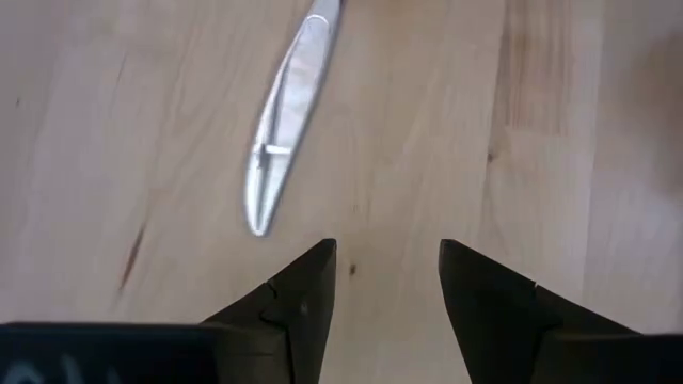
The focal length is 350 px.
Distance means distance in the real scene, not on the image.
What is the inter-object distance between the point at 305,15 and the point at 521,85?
102 mm

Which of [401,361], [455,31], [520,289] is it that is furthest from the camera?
[455,31]

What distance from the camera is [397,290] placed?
0.457 feet

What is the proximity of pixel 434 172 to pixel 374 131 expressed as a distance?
3.1 centimetres

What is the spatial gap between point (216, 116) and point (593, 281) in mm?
174

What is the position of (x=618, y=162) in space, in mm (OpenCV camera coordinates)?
(122, -15, 152)

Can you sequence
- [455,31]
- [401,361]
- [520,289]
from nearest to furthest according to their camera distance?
[520,289]
[401,361]
[455,31]

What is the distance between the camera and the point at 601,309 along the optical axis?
0.142m

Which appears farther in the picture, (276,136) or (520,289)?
(276,136)

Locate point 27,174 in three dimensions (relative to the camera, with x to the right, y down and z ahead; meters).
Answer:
(-0.129, -0.009, 0.138)

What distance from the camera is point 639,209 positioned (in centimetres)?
14.9

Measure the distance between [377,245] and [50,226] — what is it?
13.1 cm

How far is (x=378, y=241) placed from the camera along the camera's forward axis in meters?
0.142

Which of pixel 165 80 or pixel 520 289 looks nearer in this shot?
pixel 520 289

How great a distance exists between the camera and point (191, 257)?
13.7 cm

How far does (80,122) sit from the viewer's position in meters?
0.142

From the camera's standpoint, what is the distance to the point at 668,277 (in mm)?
146

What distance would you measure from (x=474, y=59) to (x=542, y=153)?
0.052 m

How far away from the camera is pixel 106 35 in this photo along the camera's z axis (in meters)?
0.148

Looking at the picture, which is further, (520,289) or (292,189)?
(292,189)

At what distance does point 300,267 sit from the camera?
0.272 ft

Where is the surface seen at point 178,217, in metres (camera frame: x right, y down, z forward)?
(-0.067, 0.009, 0.139)

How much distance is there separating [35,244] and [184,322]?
67mm
